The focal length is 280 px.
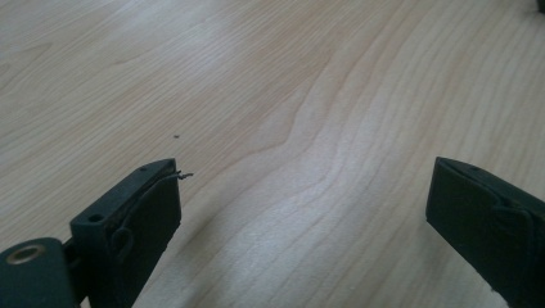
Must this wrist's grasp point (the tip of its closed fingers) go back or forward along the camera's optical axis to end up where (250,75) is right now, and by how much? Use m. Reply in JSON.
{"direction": "forward", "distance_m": 0.037}

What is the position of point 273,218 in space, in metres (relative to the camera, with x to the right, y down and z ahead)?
(0.000, 0.026, 0.113)

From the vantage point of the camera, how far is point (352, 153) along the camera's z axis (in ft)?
0.409

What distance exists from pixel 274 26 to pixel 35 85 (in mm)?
140

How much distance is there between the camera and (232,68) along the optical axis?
0.153 meters

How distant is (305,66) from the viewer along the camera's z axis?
151mm

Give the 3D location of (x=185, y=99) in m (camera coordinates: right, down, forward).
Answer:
(-0.045, -0.028, 0.144)

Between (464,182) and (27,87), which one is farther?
(27,87)

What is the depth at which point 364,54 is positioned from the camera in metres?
0.153

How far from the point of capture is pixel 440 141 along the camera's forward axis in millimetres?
125

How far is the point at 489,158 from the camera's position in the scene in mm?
120

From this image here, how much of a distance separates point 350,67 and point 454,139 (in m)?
0.062

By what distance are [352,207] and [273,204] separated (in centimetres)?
3.2

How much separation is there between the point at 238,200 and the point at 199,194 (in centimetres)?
1.7

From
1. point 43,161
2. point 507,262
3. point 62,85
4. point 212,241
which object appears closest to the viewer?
point 507,262

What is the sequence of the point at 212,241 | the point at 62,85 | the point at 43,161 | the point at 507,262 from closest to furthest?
the point at 507,262 → the point at 212,241 → the point at 43,161 → the point at 62,85

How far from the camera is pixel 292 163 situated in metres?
0.124

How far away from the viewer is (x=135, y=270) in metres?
0.068

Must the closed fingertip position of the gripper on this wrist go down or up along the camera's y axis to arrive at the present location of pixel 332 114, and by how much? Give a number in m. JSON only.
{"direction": "up", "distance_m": 0.027}

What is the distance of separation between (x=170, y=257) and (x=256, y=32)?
0.131 meters

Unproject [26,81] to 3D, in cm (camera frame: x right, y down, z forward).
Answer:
(-14.0, -4.1, 15.7)

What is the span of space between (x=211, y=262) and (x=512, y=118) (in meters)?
0.149

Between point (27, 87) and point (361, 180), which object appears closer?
point (361, 180)

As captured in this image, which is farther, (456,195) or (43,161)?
(43,161)

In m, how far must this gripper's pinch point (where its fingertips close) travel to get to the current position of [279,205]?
0.016

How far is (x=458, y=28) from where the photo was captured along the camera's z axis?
0.161m

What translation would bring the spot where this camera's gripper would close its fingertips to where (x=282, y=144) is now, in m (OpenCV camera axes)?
(-0.005, -0.012, 0.015)
